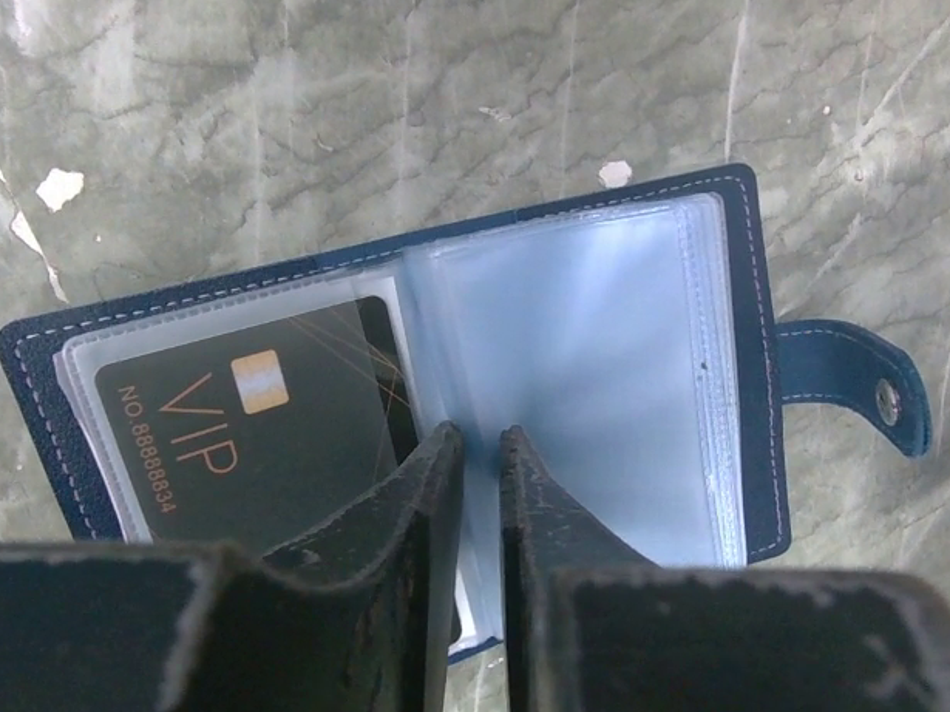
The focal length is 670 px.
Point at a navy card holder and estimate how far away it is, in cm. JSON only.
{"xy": [566, 317], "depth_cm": 13.9}
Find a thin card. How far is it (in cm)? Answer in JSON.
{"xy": [261, 417], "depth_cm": 13.1}
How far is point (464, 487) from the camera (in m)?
0.141
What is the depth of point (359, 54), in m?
0.133
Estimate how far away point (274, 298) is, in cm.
12.9
